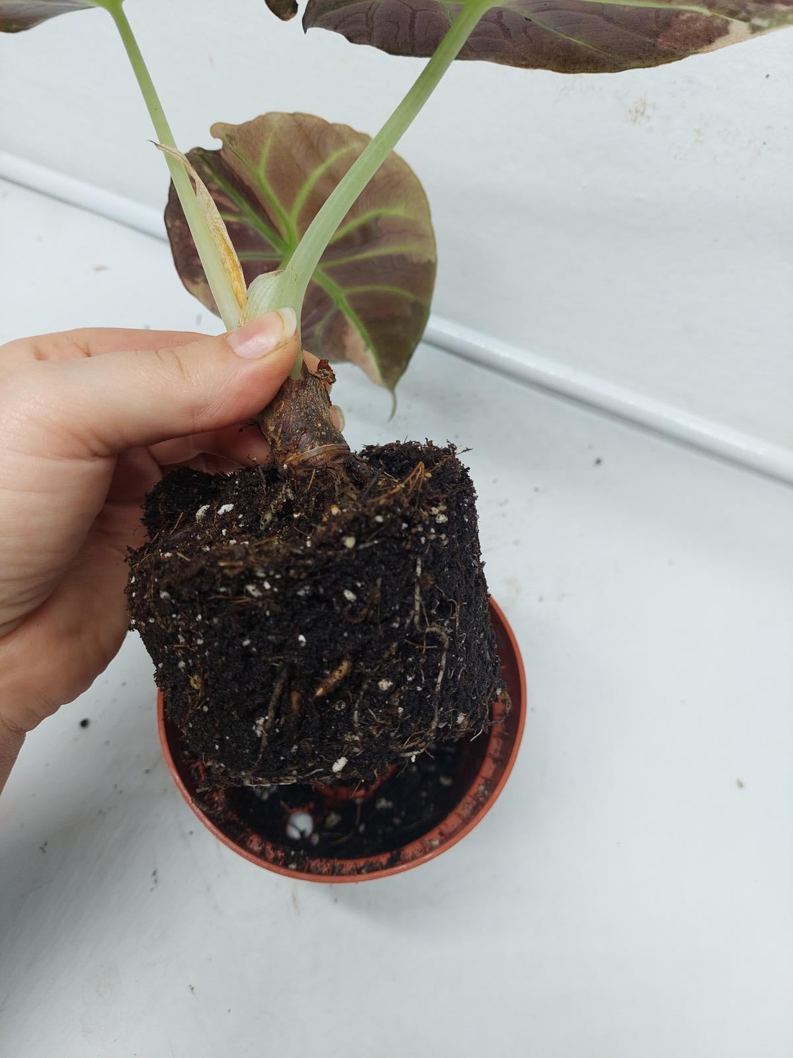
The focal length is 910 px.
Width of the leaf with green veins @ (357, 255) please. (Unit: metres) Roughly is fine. Approximately 0.07 meters.
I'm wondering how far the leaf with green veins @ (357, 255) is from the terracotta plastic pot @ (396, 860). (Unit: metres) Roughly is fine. Approximately 0.18 meters.
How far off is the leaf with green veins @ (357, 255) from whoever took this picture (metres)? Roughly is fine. Approximately 0.29 meters.
